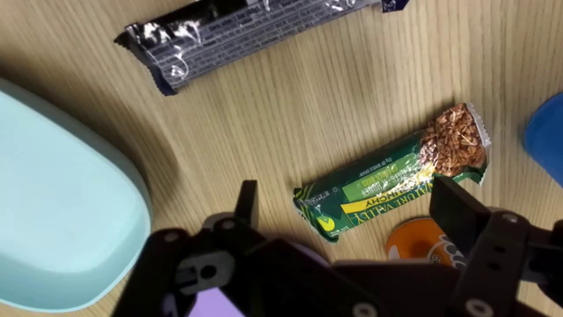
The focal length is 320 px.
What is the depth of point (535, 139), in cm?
21.3
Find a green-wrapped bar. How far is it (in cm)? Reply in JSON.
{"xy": [389, 178], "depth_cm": 21.4}
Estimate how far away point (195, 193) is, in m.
0.249
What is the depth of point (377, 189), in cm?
21.7
